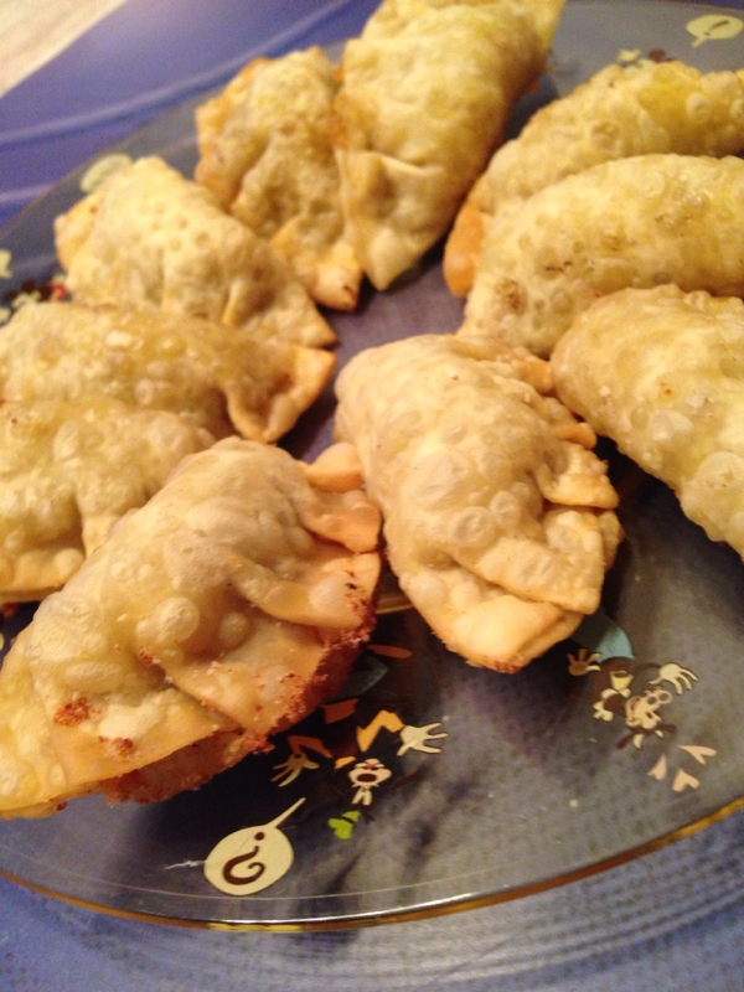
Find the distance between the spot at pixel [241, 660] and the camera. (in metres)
around 0.292 m
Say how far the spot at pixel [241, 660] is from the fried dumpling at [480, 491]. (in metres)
around 0.071 m
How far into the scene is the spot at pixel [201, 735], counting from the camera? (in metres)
around 0.283 m
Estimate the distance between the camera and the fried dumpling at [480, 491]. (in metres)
around 0.291 m
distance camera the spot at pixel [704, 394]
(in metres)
around 0.281 m
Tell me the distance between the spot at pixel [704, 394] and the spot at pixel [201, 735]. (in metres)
around 0.142 m
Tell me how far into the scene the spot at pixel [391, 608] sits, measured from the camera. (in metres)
around 0.324 m
